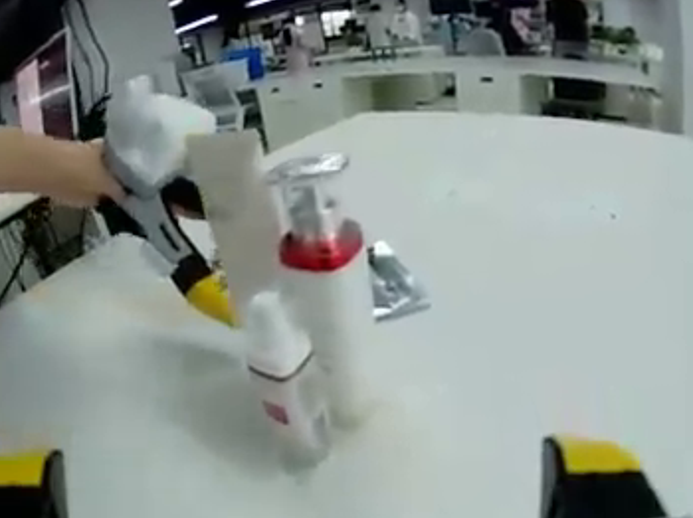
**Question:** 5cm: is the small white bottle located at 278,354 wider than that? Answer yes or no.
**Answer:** No

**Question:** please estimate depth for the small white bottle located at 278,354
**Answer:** The small white bottle located at 278,354 sits about 19.4cm away.

